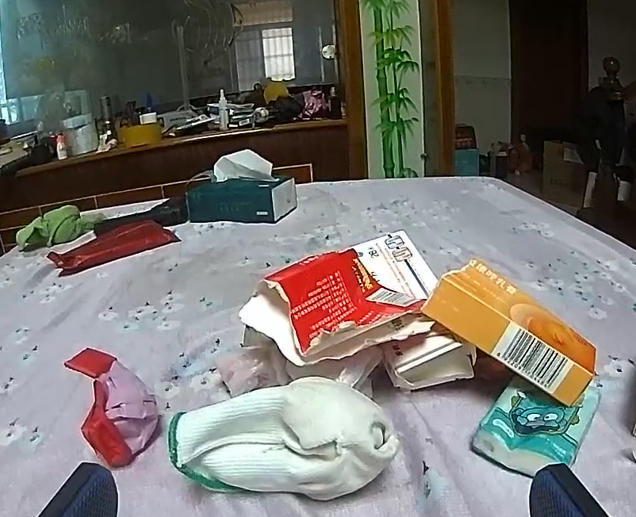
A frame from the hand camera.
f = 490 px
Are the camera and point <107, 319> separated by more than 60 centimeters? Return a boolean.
false

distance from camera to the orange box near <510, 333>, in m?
approximately 0.248 meters

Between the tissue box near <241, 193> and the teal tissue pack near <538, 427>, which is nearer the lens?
the teal tissue pack

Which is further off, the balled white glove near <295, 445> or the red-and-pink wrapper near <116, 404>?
the red-and-pink wrapper

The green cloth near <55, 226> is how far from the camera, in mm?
approximately 692 millimeters

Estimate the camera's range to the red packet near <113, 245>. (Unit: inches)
approximately 24.2 inches

